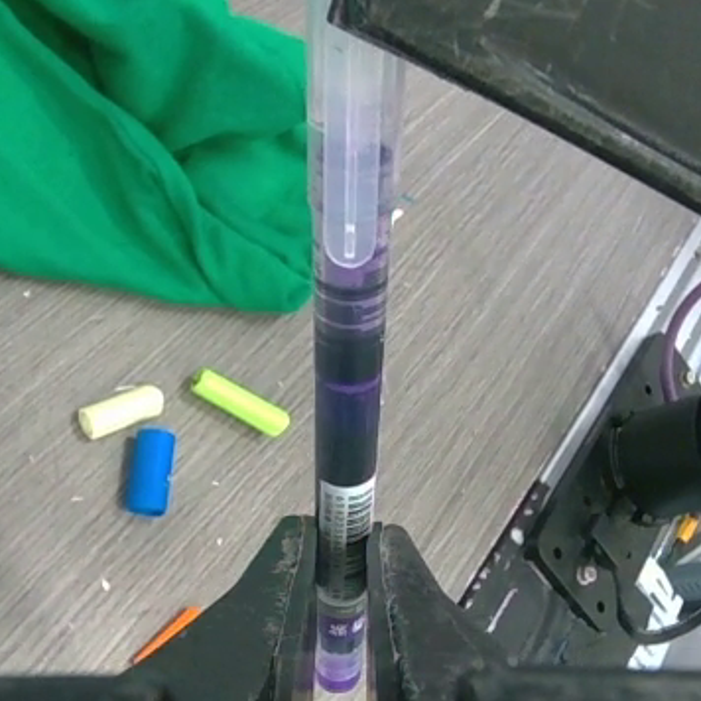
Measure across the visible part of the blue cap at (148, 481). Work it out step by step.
True size ≈ 3.3 cm
Edges: (145, 514), (155, 428)
Apparent size = √((155 - 145)² + (514 - 428)²) = 87 px
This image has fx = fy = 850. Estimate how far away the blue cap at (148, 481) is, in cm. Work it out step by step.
Distance from the camera = focal length · true size / apparent size = 850 · 3.3 / 87 = 32.2 cm
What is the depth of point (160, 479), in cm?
31.7
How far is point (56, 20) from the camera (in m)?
0.324
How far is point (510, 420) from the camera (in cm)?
45.3
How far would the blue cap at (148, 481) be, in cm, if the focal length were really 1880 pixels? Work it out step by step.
Distance from the camera = focal length · true size / apparent size = 1880 · 3.3 / 87 = 71.3 cm
